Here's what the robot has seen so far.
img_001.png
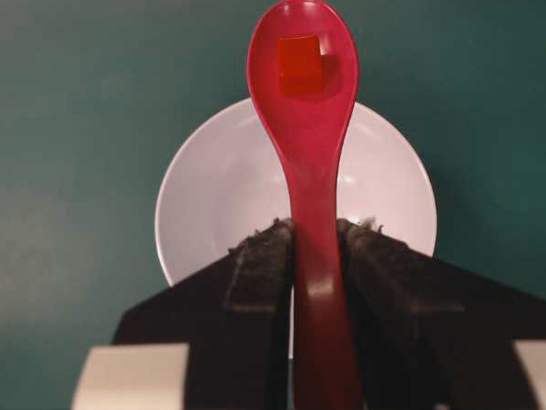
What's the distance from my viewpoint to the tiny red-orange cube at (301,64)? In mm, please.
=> 164
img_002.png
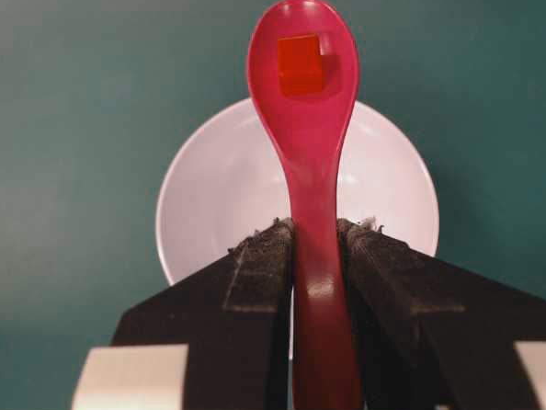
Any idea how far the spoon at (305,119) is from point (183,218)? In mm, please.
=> 189
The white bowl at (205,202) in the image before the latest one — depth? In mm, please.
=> 358
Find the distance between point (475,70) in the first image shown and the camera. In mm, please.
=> 416
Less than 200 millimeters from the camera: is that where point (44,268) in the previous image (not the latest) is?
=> No
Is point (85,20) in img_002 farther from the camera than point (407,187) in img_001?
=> Yes
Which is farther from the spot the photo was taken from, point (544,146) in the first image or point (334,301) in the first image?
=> point (544,146) in the first image
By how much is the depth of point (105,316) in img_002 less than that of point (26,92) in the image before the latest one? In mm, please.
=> 60
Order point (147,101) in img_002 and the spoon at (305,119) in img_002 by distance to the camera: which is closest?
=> spoon at (305,119) in img_002
